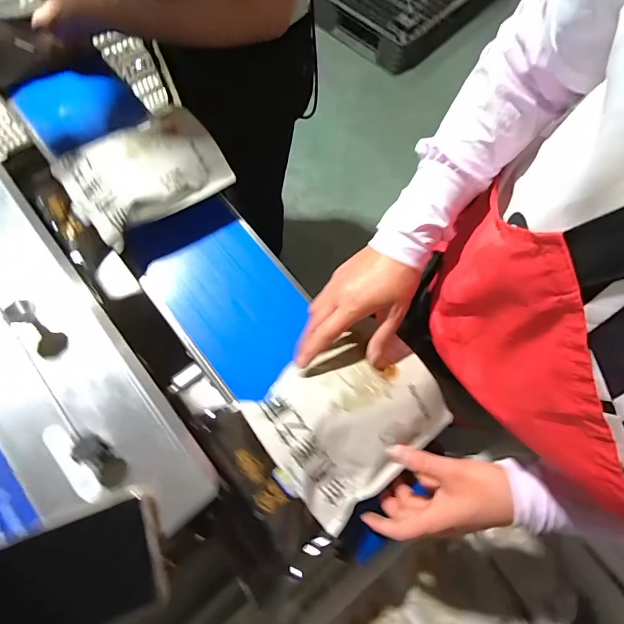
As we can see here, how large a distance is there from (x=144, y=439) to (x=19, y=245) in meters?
0.22

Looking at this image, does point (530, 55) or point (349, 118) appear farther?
point (349, 118)

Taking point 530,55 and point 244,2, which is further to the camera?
point 244,2

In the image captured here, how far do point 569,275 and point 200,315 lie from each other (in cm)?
37.4

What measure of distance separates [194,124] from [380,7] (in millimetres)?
1956

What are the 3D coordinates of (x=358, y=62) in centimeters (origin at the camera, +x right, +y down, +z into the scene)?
(22.4, -120.7, 187.9)

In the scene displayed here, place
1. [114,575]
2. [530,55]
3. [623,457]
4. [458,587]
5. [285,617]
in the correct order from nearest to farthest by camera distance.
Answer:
[623,457] < [530,55] < [114,575] < [458,587] < [285,617]

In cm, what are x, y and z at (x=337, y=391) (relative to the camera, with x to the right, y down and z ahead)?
(2.4, 7.7, 37.7)

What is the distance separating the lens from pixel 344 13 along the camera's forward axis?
1888 millimetres

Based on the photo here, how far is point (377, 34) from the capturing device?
190.2 cm

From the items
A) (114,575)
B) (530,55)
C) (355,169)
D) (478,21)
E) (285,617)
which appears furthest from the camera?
(478,21)

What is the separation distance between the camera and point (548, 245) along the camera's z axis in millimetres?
203

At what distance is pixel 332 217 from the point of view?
1.56 m

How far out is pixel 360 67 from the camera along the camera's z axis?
186.7cm

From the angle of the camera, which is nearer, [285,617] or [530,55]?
[530,55]

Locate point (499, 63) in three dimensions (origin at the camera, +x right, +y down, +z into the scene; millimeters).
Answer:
(150, -199, 310)

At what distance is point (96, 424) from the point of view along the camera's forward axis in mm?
300

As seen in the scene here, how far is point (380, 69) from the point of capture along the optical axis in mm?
1903

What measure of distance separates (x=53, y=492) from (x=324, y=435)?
215 millimetres

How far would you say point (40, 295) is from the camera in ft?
1.11

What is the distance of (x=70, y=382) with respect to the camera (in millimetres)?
311

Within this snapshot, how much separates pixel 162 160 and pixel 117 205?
7.2 cm

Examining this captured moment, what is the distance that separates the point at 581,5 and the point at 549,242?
0.13 m
